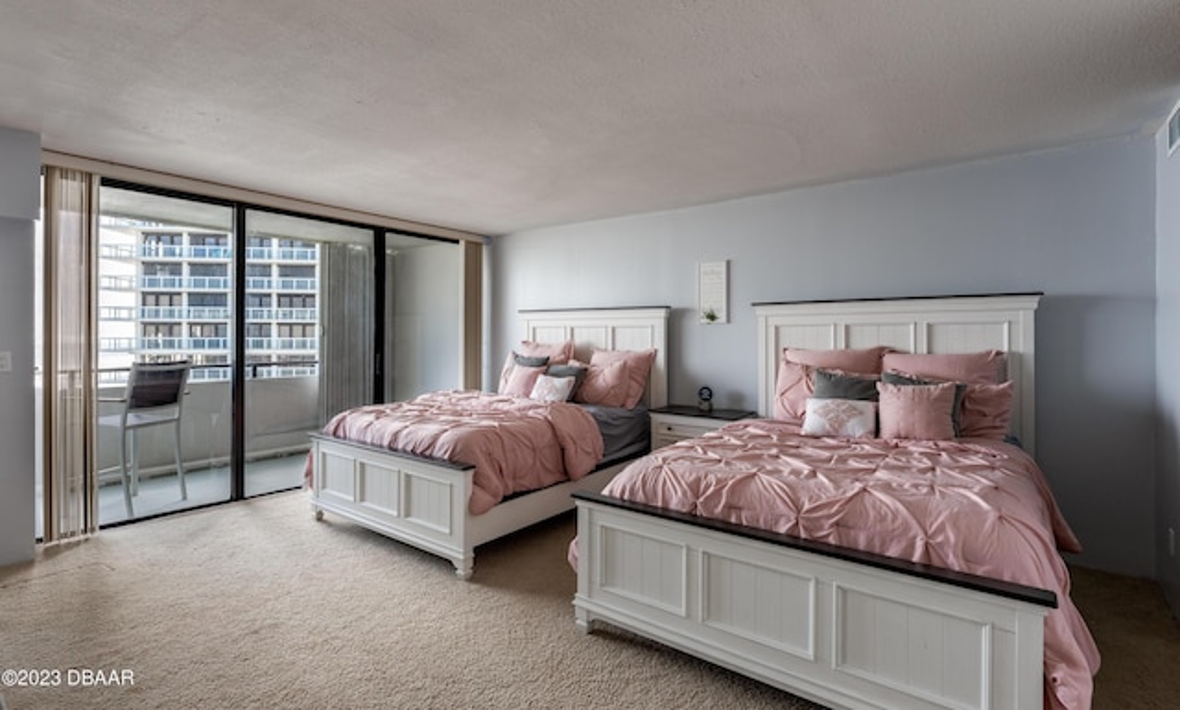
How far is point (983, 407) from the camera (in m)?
2.975
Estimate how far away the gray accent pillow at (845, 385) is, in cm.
320.7
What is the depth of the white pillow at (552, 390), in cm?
440.6
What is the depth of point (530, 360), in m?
4.879
